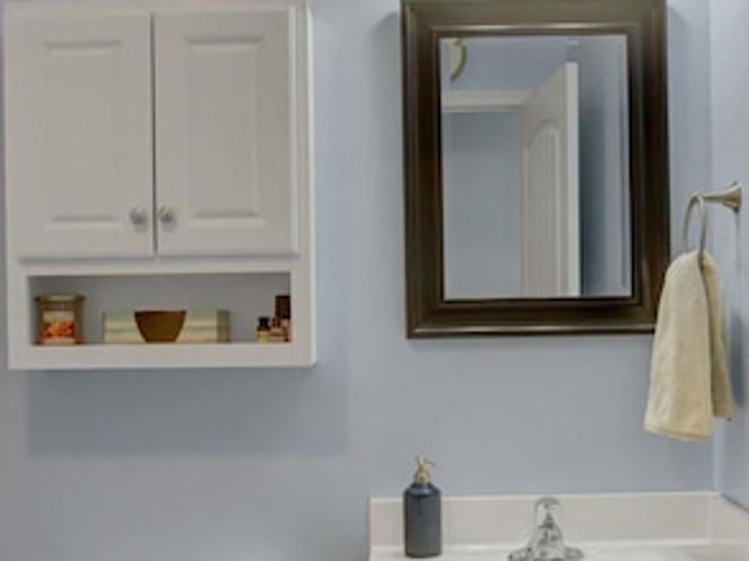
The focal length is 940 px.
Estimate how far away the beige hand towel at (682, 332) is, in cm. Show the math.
Opposite edges: (705, 250), (684, 440)
Physical size: about 36.4 cm
Size in the image = sqrt((705 - 684)^2 + (440 - 250)^2) = 191 px
Distance = focal length * physical size / size in the image = 940 * 36.4 / 191 = 179.1 cm
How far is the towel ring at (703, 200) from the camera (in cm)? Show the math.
Opposite edges: (680, 245), (741, 187)
Physical size: about 16.7 cm
Size in the image = sqrt((741 - 680)^2 + (245 - 187)^2) = 84 px
Distance = focal length * physical size / size in the image = 940 * 16.7 / 84 = 186.9 cm
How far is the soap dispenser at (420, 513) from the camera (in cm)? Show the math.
Opposite edges: (422, 457), (422, 558)
Physical size: about 21.1 cm
Size in the image = 558 - 457 = 101 px
Distance = focal length * physical size / size in the image = 940 * 21.1 / 101 = 196.4 cm
